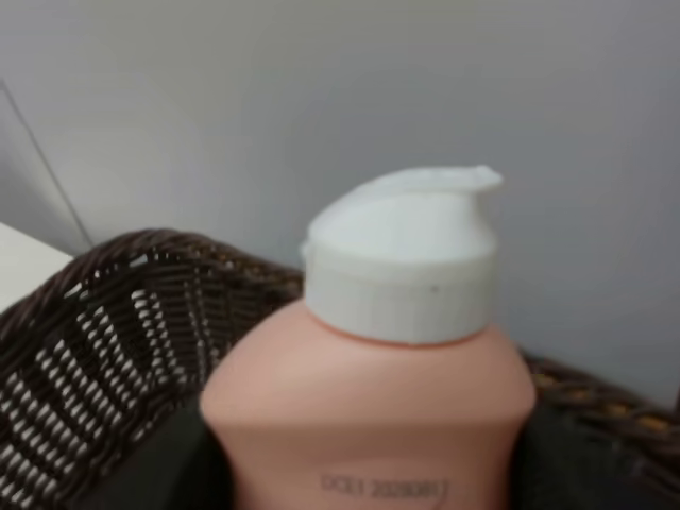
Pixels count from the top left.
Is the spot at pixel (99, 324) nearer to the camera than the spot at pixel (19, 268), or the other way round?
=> the spot at pixel (99, 324)
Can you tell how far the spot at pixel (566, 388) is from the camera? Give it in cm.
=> 25.2 centimetres
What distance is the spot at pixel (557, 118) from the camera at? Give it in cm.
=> 30.5 centimetres
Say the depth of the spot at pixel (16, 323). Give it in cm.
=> 30.9 centimetres
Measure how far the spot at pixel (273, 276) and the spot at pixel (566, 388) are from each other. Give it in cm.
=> 14.4 centimetres
